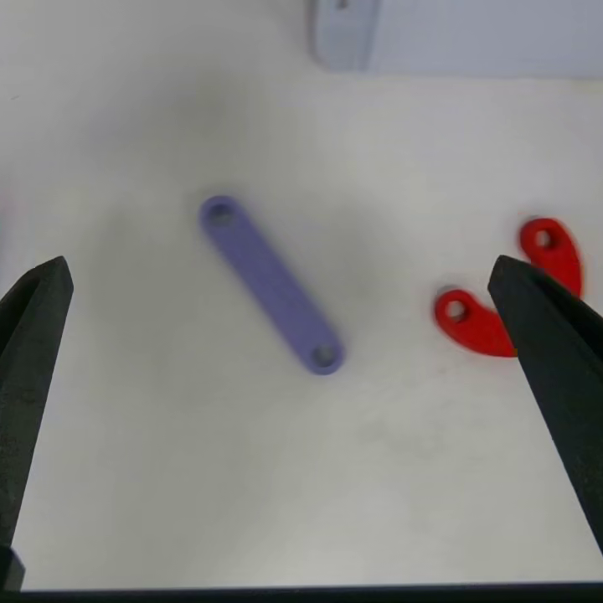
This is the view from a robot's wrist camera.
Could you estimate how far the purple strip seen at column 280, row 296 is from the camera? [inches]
8.8 in.
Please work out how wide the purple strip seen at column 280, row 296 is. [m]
0.017 m.
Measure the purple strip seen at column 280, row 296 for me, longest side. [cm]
8.9 cm.
